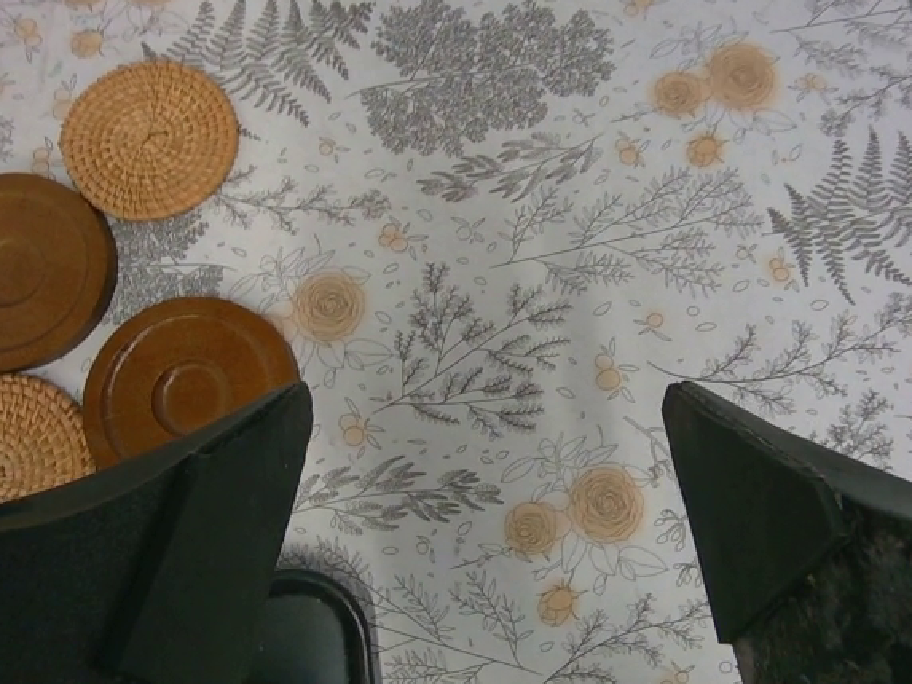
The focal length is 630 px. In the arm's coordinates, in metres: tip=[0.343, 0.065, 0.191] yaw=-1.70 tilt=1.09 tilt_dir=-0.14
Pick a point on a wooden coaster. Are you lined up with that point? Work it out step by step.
Wooden coaster: at (43, 244)
Going straight down, the gripper lands at: (486, 429)
Gap right in the image ≈ -0.240 m
Gap up in the image ≈ 0.099 m
Image right, in the arm's axes = (cos(yaw), sin(yaw)) = (cos(-1.70), sin(-1.70)) = (-0.129, -0.992)
Image up, in the arm's axes = (-sin(yaw), cos(yaw)) = (0.992, -0.129)
Move = gap right × image right + gap up × image up = -0.240 × (-0.129, -0.992) + 0.099 × (0.992, -0.129) = (0.129, 0.225) m
Goal = tip + move = (0.343, 0.065) + (0.129, 0.225) = (0.472, 0.290) m
Distance to move = √(0.129² + 0.225²) = 0.259 m
Lined up (within 0.02 m)? 0.259 ≥ 0.02, so no
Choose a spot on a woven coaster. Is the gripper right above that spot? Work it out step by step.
Woven coaster: at (150, 136)
Going straight down, the gripper lands at: (486, 429)
Gap right in the image ≈ -0.192 m
Gap up in the image ≈ 0.165 m
Image right, in the arm's axes = (cos(yaw), sin(yaw)) = (cos(-1.70), sin(-1.70)) = (-0.129, -0.992)
Image up, in the arm's axes = (-sin(yaw), cos(yaw)) = (0.992, -0.129)
Move = gap right × image right + gap up × image up = -0.192 × (-0.129, -0.992) + 0.165 × (0.992, -0.129) = (0.188, 0.169) m
Goal = tip + move = (0.343, 0.065) + (0.188, 0.169) = (0.531, 0.234) m
Distance to move = √(0.188² + 0.169²) = 0.253 m
Lined up (within 0.02 m)? 0.253 ≥ 0.02, so no
